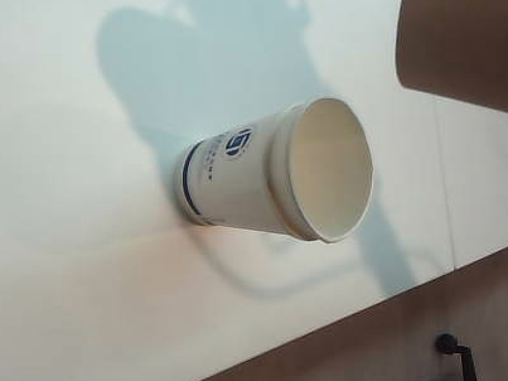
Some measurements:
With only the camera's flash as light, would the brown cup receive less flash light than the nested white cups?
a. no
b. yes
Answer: a
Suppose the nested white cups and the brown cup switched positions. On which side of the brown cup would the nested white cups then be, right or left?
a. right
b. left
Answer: a
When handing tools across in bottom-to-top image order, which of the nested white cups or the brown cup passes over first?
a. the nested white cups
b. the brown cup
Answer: a
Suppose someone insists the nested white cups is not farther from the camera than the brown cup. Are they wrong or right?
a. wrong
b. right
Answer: a
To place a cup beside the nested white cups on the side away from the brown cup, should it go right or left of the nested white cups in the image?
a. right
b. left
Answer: b
